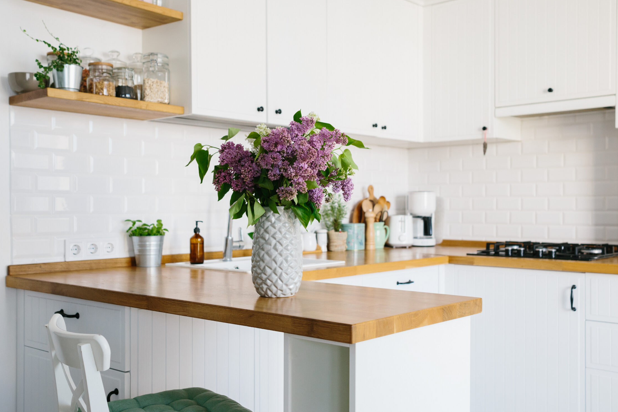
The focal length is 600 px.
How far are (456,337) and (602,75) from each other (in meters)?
2.11

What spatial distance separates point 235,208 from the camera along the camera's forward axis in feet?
5.40

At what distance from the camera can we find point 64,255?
8.15 feet

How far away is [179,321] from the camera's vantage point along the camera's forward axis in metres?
1.91

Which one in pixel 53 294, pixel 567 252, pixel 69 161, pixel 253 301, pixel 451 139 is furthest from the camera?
pixel 451 139

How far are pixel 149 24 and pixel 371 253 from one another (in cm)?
166

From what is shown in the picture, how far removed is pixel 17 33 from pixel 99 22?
0.35 m

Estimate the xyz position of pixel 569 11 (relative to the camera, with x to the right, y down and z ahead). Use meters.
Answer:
(1.37, -1.02, 3.17)

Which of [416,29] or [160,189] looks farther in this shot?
[416,29]

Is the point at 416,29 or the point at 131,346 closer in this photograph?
the point at 131,346

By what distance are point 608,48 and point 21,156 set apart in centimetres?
278

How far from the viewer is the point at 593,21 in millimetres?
3092

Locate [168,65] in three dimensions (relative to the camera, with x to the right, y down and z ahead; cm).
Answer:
(-60, -60, 258)

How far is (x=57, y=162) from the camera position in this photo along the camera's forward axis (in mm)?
2460

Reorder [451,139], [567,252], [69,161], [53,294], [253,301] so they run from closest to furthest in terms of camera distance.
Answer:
[253,301]
[53,294]
[69,161]
[567,252]
[451,139]

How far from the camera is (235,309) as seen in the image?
1486mm

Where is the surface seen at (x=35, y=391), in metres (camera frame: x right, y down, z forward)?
(-1.02, 0.69, 2.26)

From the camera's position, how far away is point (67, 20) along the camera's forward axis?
2520mm

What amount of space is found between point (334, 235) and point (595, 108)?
60.8 inches

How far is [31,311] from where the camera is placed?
89.2 inches

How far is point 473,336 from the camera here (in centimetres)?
308

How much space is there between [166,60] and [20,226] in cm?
89

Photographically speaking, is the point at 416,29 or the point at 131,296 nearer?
the point at 131,296
